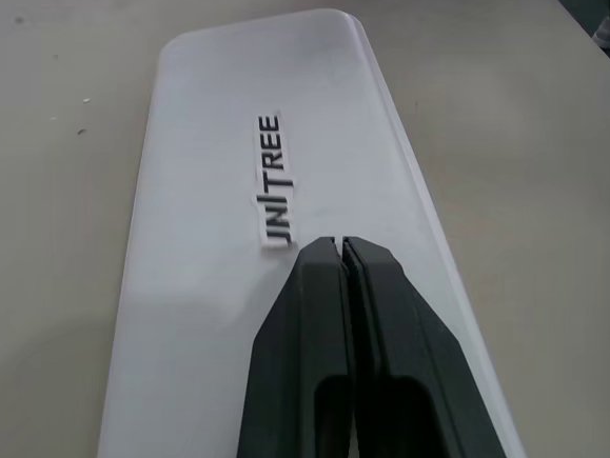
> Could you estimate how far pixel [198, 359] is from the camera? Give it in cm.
9.7 centimeters
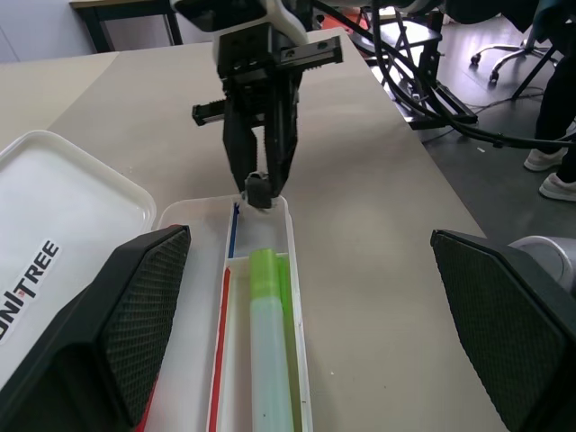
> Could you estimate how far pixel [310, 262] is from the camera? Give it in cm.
21.7 centimeters
